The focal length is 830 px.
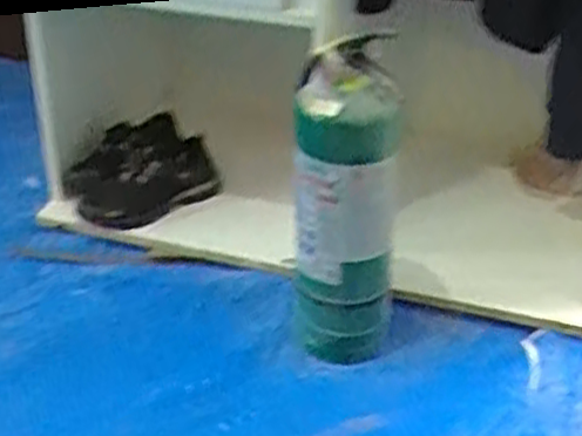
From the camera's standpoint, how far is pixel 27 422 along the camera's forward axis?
1173mm

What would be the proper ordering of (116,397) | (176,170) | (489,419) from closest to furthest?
(489,419), (116,397), (176,170)

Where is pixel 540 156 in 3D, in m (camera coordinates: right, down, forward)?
(0.456, -0.113, 1.535)

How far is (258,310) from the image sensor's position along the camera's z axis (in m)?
1.303

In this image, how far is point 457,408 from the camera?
46.03 inches

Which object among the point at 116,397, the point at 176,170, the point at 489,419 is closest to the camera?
the point at 489,419

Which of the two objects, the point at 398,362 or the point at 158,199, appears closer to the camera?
the point at 398,362

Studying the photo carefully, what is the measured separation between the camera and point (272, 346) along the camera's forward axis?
4.152ft

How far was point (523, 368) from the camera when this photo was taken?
4.021ft

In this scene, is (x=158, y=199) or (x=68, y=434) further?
(x=158, y=199)

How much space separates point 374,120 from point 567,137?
0.507 meters

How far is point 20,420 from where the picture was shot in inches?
46.15

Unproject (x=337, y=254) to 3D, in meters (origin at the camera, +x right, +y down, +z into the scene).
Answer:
(0.062, 0.049, 1.113)

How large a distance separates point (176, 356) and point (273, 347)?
0.492 ft

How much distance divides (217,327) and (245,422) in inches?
6.93

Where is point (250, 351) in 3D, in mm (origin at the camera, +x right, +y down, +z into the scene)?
(-62, 203, 1271)

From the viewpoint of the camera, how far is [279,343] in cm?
126.5

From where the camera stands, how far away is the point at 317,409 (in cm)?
117.6

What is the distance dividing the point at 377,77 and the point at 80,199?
78.2 centimetres

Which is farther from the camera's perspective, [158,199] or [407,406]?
[158,199]

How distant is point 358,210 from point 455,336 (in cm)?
33.7

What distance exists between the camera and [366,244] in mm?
1122

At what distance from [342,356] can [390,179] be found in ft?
1.030
